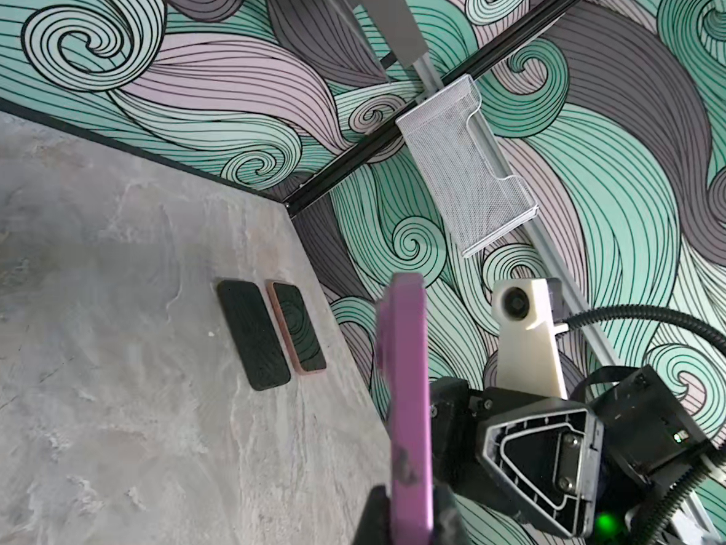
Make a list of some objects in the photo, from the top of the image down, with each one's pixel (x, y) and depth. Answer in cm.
1. white mesh tray: [455, 150], 75.1 cm
2. black smartphone: [244, 307], 58.1 cm
3. black smartphone: [305, 352], 65.4 cm

